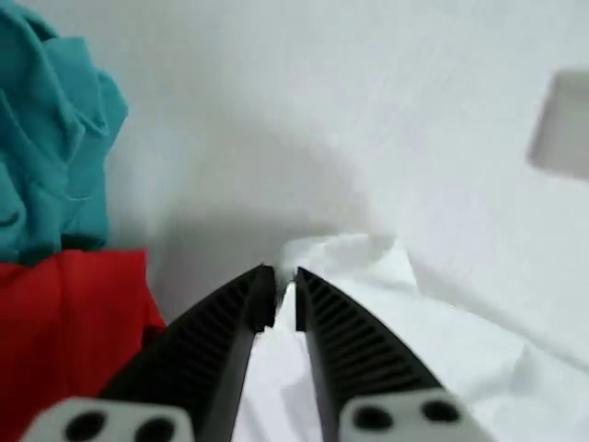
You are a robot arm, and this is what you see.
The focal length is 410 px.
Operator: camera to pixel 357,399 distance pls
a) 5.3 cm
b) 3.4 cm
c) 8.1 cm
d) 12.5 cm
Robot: c
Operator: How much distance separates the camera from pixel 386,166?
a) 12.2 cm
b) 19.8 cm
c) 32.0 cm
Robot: b
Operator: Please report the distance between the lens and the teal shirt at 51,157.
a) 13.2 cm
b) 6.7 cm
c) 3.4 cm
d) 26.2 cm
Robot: a
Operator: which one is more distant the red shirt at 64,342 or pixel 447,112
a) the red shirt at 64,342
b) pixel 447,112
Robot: b
